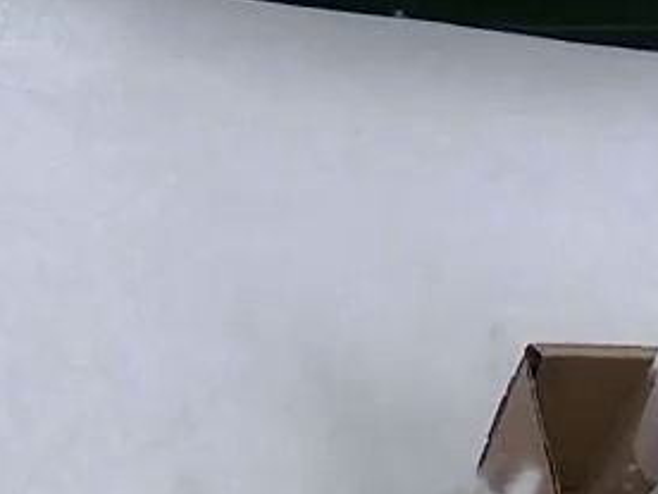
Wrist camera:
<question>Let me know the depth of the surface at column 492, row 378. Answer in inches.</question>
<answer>It's 12.3 in away.</answer>
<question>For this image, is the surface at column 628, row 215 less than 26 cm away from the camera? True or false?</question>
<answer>false</answer>
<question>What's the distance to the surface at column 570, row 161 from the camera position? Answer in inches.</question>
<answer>It's roughly 15.4 in from the lens.</answer>
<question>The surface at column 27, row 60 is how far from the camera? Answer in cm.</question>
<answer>Approximately 40.0 cm.</answer>
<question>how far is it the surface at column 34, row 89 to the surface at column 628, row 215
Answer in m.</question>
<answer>Straight line: 0.212 m.</answer>
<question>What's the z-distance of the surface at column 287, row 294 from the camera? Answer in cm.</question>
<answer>Its depth is about 32.7 cm.</answer>
